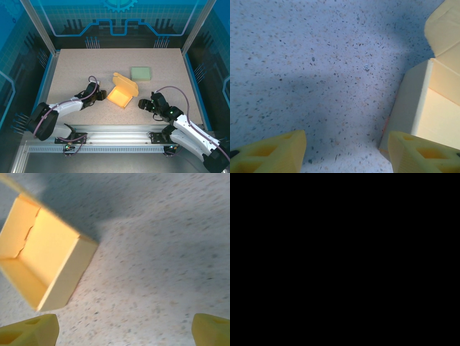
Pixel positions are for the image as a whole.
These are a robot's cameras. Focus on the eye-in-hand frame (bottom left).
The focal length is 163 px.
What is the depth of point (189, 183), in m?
0.169
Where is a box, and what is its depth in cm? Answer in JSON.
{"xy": [43, 262], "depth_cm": 26.0}
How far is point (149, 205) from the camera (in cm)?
18.7
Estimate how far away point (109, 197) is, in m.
0.214
